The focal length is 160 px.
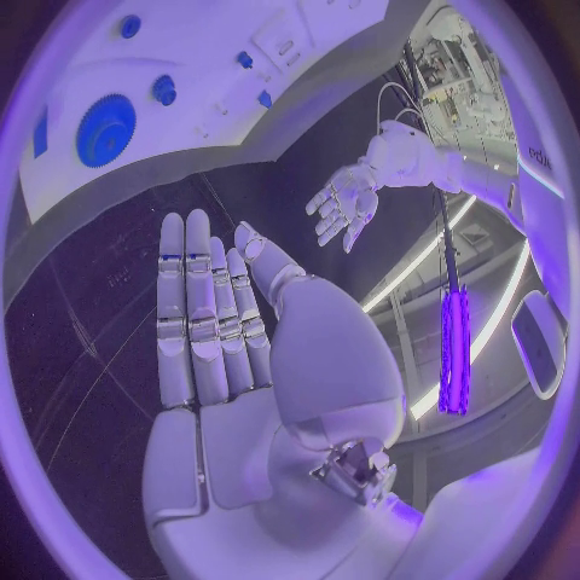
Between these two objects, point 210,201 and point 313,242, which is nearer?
point 210,201

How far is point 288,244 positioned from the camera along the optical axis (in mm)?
1073

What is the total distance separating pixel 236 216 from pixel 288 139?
0.51 meters

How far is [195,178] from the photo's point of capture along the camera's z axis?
725 millimetres

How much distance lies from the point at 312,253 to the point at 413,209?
949 millimetres

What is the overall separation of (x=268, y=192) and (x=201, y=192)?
38.8 cm

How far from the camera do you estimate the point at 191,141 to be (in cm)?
19.3

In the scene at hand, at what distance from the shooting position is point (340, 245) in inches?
44.53

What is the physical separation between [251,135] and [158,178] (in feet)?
0.79

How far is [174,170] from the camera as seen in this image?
0.723ft

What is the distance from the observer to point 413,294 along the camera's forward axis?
8.326 ft

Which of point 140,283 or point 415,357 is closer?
point 140,283

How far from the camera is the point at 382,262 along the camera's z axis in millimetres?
1232

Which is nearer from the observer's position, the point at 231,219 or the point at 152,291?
the point at 152,291

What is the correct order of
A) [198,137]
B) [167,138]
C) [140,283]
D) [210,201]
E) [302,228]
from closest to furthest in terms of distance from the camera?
[167,138] < [198,137] < [140,283] < [210,201] < [302,228]

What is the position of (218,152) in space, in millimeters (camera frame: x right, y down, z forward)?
(-143, -235, 288)

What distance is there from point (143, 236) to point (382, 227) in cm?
148.4

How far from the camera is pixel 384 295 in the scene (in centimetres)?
230.2

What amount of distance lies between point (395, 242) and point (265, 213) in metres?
1.07

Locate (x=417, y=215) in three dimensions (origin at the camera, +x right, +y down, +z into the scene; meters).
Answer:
(1.147, -0.512, 1.084)

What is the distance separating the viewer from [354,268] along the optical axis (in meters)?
1.23

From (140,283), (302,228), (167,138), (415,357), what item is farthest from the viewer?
(415,357)

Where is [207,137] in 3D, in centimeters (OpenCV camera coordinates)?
(-13.2, -20.9, 21.4)
